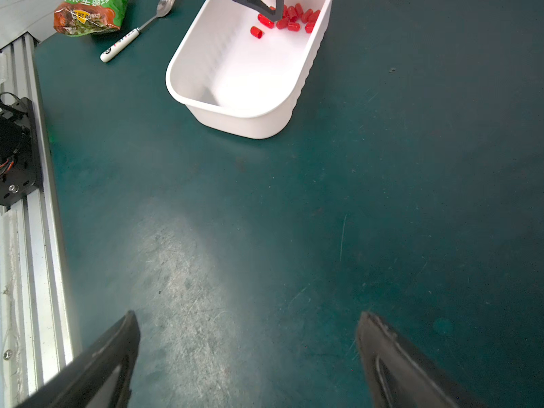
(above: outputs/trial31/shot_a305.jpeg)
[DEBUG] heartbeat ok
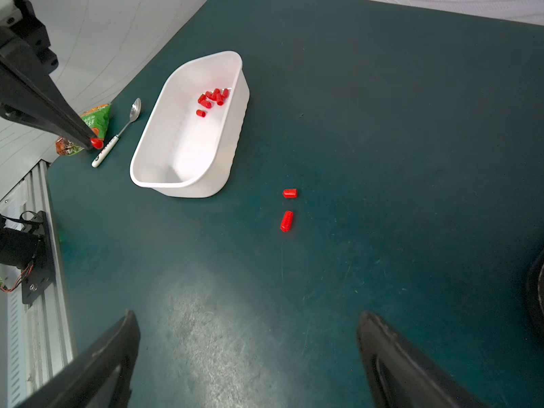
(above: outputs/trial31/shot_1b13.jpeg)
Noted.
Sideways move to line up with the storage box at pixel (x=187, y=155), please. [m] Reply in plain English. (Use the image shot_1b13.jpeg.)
To line the gripper up with the storage box at pixel (x=187, y=155), it needs to move 0.110 meters left.

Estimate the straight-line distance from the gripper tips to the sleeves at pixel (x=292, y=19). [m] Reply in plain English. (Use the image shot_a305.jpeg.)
Measured at the fingertips, my distance to the sleeves at pixel (x=292, y=19) is 0.411 meters.

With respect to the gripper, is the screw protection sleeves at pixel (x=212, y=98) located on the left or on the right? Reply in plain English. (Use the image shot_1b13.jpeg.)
The screw protection sleeves at pixel (x=212, y=98) lies to the gripper's left.

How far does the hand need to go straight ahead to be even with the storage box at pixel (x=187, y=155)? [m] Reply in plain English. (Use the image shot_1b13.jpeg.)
The approach-axis offset between the TCP and the storage box at pixel (x=187, y=155) is 0.364 meters.

